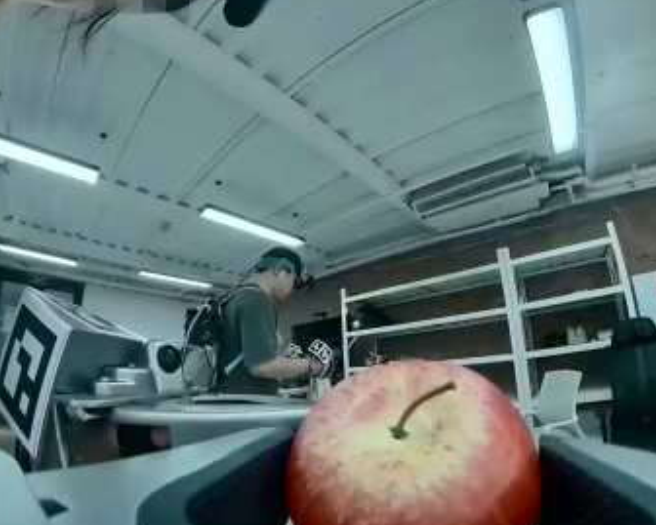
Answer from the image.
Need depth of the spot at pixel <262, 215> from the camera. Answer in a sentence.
Along the camera's viewing axis, the spot at pixel <262, 215> is 3479 mm out.
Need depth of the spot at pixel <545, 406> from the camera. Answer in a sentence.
Along the camera's viewing axis, the spot at pixel <545, 406> is 1557 mm out.
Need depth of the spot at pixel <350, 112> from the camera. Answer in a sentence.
Along the camera's viewing axis, the spot at pixel <350, 112> is 2014 mm out.
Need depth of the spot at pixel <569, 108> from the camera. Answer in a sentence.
Along the camera's viewing axis, the spot at pixel <569, 108> is 1297 mm out.
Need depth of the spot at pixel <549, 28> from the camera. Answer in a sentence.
Along the camera's viewing axis, the spot at pixel <549, 28> is 922 mm out.
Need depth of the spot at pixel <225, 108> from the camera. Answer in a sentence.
Along the camera's viewing axis, the spot at pixel <225, 108> is 2010 mm out.
